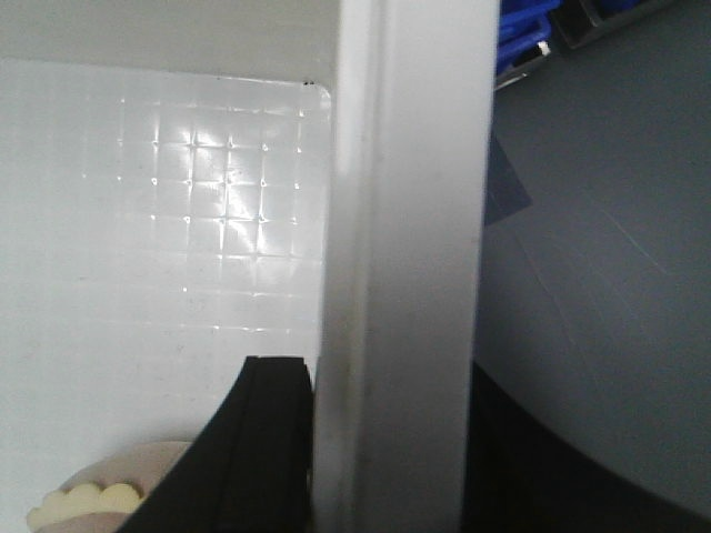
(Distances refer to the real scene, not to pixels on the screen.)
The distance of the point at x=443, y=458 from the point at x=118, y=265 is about 0.249 meters.
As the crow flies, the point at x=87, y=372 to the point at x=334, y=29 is 0.206 meters.
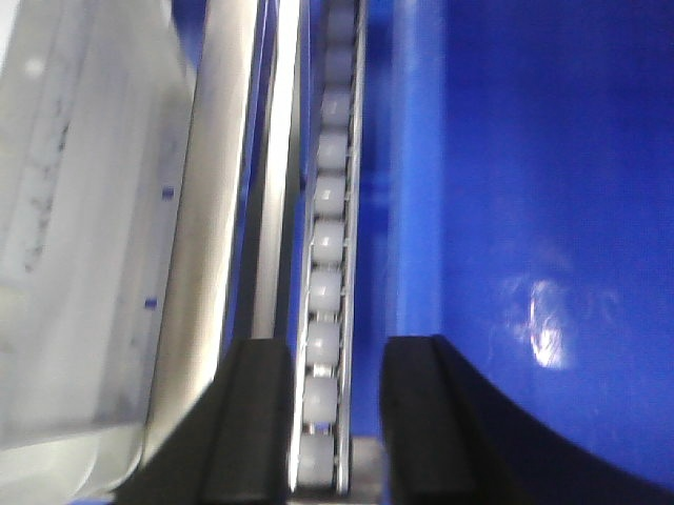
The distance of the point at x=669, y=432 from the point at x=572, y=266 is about 0.105 meters.
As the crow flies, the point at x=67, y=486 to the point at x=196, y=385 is 0.092 meters.
